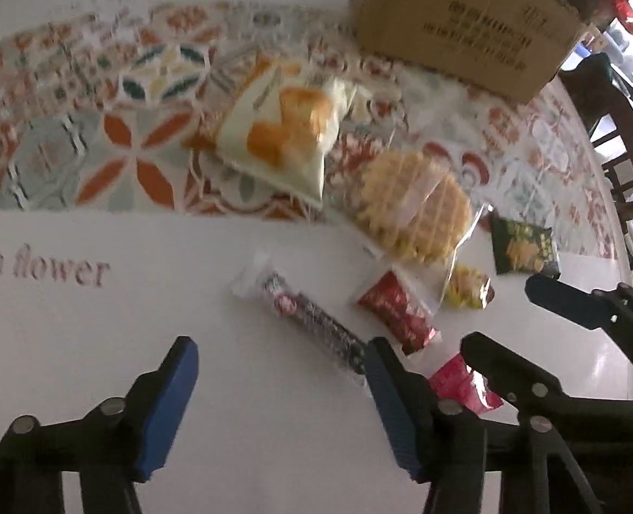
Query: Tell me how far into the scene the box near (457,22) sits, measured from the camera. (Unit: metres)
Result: 0.240 m.
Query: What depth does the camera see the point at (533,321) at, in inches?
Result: 9.6 in.
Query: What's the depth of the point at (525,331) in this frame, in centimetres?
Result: 24.0 cm.
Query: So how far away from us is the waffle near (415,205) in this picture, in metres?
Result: 0.218 m.
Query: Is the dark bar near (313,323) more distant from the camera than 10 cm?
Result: Yes.
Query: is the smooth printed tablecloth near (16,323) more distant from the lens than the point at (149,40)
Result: No.
